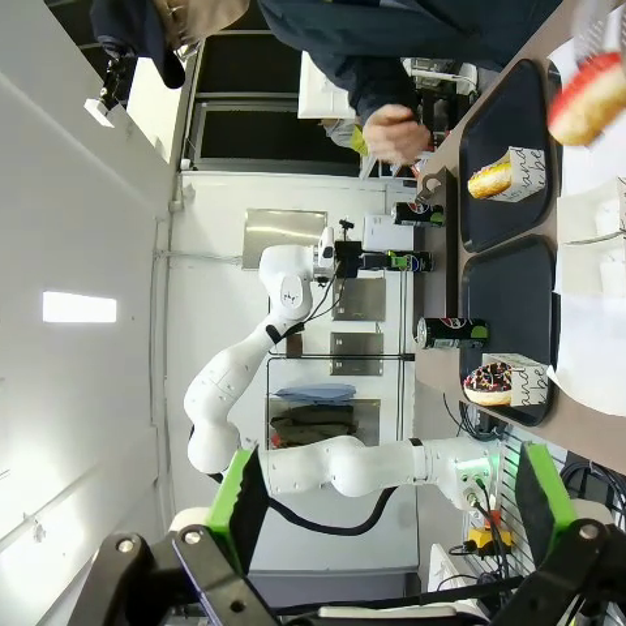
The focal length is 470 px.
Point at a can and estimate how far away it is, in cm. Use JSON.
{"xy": [434, 331], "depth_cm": 78.7}
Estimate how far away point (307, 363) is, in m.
4.058
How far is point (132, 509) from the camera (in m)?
3.286
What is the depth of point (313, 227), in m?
4.331
